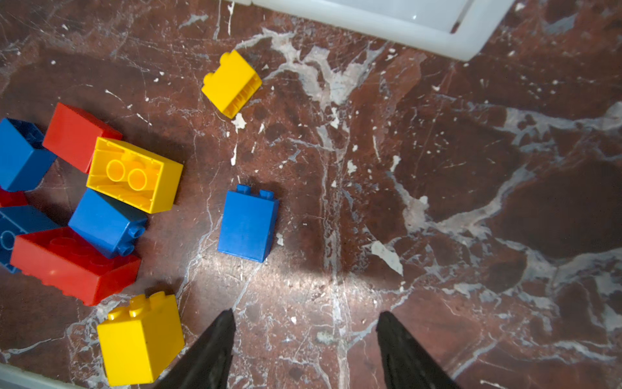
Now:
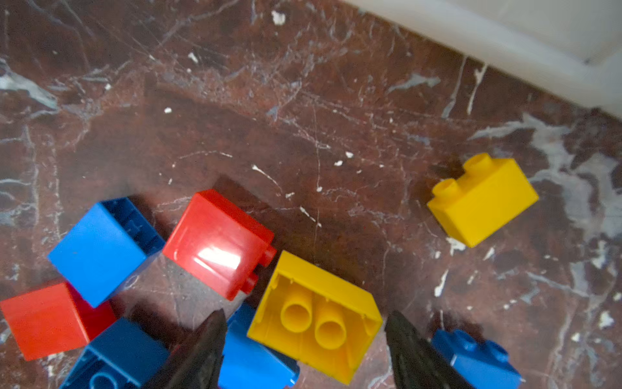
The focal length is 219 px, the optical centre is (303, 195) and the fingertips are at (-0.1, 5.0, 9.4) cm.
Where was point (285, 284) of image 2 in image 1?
[105, 147]
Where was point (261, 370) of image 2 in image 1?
[99, 211]
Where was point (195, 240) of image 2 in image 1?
[61, 134]
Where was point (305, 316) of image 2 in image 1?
[121, 170]
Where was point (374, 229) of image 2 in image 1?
[185, 122]
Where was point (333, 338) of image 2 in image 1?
[140, 183]
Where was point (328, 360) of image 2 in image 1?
[138, 198]
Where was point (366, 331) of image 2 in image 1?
[156, 173]
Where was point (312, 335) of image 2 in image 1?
[126, 182]
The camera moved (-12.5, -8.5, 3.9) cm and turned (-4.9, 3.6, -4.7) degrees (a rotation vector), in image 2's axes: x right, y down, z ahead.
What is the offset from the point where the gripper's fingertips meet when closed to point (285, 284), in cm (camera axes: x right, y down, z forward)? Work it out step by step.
In image 1: (105, 147)
Lens distortion: small
Without the rotation = (105, 147) rotated by (4.9, -3.6, 4.7) degrees = (78, 105)
Parallax in x = 78 - 285 = -207 px
Pixels from centre = 78 - 303 = -225 px
Depth = (focal length * move right - pixels from centre * move ahead) / parallax = (219 * (-12.5) - (-225) * 3.9) / (-207) = (-2737.5 - (-877.5)) / (-207) = -1860 / (-207) = 9.0 cm
Right of the camera ≈ -0.8 cm
Down from the camera ≈ 3.4 cm
Offset = (right, down, depth) - fingertips = (-0.8, 3.4, 9.0) - (-0.1, 5.0, 9.4) = (-0.7, -1.6, -0.4) cm
Between the fingers? maybe
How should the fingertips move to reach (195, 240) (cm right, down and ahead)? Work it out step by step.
In image 1: (61, 134)
Lens distortion: small
Without the rotation = (61, 134) rotated by (4.9, -3.6, 4.7) degrees = (26, 85)
Parallax in x = 26 - 195 = -169 px
Pixels from centre = 26 - 303 = -277 px
Depth = (focal length * move right - pixels from centre * move ahead) / parallax = (219 * (-12.5) - (-277) * 3.9) / (-169) = (-2737.5 - (-1080.3)) / (-169) = -1657.2 / (-169) = 9.8 cm
Right of the camera = (x - centre x) * depth / focal length = (195 - 303) * 9.8 / 219 = -4.8 cm
Down from the camera = (y - centre y) * depth / focal length = (240 - 195) * 9.8 / 219 = 2.0 cm
Offset = (right, down, depth) - fingertips = (-4.8, 2.0, 9.8) - (-0.1, 5.0, 9.4) = (-4.7, -3.0, 0.4) cm
Between the fingers? no
